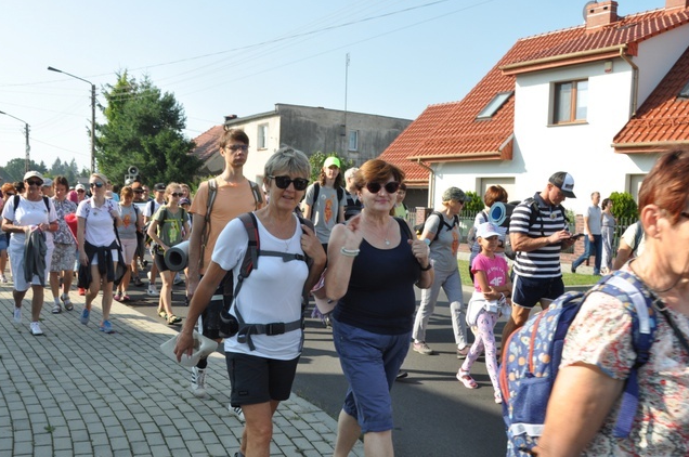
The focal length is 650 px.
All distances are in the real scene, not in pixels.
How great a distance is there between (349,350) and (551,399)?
1.91 meters

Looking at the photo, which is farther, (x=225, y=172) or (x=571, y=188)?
(x=571, y=188)

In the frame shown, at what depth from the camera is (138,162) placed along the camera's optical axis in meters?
45.6

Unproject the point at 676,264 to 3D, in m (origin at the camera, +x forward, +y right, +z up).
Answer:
(1.71, 0.86, -0.09)

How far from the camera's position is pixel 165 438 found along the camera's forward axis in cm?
438

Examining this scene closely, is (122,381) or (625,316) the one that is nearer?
(625,316)

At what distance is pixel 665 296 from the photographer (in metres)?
1.73

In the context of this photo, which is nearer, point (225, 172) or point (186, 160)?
point (225, 172)

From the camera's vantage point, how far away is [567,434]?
1643 mm

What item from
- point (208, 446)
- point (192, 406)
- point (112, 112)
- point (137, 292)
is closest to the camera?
point (208, 446)

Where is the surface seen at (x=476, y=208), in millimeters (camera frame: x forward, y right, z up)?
(22146, 4434, 673)

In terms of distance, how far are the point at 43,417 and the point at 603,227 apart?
14726 mm

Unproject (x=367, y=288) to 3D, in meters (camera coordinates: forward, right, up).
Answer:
(3.52, 0.13, -0.33)

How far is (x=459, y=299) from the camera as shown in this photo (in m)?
7.16

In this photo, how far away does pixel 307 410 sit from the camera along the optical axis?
5.18 m

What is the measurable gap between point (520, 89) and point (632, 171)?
182 inches

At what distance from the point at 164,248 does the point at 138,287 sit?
11.8ft

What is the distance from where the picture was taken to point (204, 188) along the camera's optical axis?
480 cm

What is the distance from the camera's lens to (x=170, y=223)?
9835mm

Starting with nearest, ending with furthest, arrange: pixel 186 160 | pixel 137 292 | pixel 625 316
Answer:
pixel 625 316 < pixel 137 292 < pixel 186 160

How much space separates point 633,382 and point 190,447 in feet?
10.7

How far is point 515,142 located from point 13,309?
1674cm

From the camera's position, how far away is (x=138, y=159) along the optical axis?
149 feet
